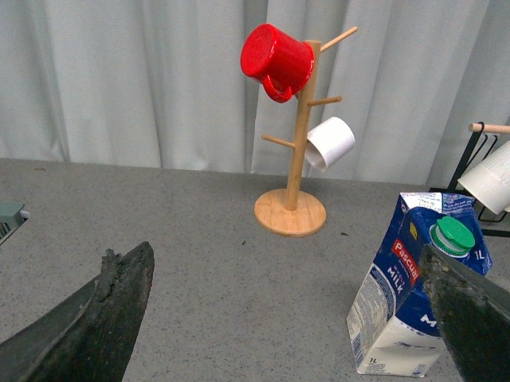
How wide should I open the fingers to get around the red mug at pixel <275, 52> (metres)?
0.093 m

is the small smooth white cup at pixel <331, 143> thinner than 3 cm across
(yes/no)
no

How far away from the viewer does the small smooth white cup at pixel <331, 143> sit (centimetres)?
49.5 cm

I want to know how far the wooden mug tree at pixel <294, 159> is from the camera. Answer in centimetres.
51.2 cm

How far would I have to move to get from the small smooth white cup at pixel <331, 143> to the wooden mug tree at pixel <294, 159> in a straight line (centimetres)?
6.2 cm

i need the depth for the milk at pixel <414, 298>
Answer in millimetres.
265 mm

